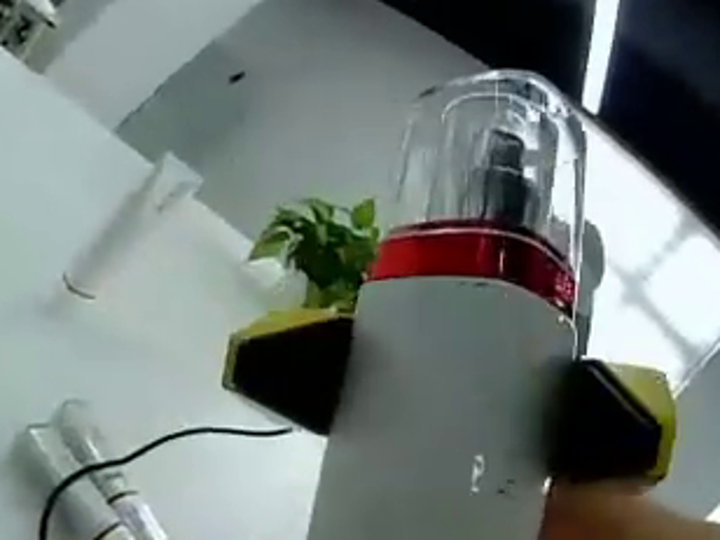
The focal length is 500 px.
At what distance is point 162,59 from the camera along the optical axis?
2.778 m

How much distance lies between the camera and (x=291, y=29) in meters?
3.542

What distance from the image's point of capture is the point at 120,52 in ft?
8.330

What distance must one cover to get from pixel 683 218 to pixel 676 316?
0.624 meters

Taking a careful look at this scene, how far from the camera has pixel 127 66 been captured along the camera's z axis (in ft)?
8.683

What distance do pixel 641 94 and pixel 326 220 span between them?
2.282m

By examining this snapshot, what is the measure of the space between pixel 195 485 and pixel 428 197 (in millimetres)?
393

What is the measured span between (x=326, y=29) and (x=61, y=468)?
12.443 ft

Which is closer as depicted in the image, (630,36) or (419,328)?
(419,328)

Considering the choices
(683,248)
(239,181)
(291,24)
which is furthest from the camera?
(291,24)

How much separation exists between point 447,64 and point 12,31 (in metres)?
3.162

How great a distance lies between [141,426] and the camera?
1.306 ft

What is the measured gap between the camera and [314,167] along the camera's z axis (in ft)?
10.195

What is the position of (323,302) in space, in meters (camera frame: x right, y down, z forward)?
(-0.088, 0.079, 1.203)

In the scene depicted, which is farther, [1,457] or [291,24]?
[291,24]

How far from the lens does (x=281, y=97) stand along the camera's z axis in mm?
3331

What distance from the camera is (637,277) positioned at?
2.504m

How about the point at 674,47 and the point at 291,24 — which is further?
the point at 291,24

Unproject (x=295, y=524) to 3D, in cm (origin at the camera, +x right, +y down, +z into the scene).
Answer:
(-7.3, 27.7, 48.8)

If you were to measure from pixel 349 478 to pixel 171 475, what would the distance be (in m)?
0.363

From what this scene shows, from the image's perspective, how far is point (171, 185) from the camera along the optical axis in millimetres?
421

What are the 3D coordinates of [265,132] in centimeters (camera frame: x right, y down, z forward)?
(-64.7, -95.2, 325.9)

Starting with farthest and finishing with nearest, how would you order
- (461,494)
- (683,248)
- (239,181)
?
(239,181)
(683,248)
(461,494)
